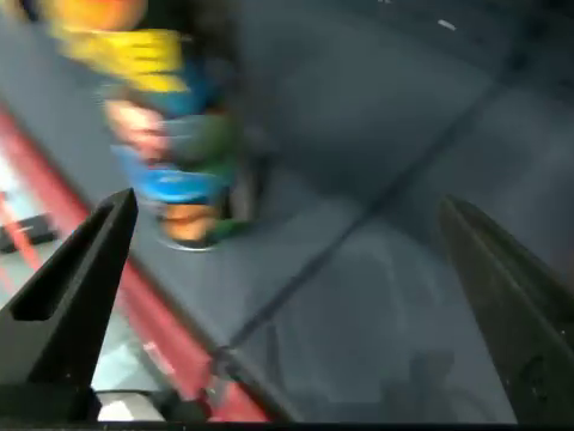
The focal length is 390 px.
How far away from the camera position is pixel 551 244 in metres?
0.247

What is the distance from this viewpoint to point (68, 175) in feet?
0.898

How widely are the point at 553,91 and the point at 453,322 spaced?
0.207 metres

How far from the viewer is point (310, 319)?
0.217 meters

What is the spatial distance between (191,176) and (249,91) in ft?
0.551

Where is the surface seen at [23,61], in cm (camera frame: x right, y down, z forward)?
(-24.9, -14.5, 35.1)

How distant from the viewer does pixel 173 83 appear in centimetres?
14.0

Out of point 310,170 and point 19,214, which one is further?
point 19,214

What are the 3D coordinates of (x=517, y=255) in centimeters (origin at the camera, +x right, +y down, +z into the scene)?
(5.3, 0.9, 9.3)

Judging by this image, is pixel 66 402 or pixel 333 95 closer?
pixel 66 402

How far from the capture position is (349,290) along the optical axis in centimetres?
22.8

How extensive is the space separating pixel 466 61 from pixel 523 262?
0.295 m

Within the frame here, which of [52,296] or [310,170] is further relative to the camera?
[310,170]

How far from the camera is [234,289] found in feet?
0.739

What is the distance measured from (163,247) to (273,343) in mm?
90

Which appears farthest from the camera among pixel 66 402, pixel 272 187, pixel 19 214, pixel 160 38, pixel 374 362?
pixel 19 214

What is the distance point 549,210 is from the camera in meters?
0.261

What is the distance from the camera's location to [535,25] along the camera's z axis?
0.945 feet

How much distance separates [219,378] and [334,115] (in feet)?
0.672

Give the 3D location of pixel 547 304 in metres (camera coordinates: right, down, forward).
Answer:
(0.052, 0.018, 0.082)

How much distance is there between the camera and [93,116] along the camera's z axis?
0.307 m

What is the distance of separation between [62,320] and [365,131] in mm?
260

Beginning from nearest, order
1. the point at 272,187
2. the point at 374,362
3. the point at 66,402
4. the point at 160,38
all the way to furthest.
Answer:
the point at 66,402 < the point at 160,38 < the point at 374,362 < the point at 272,187
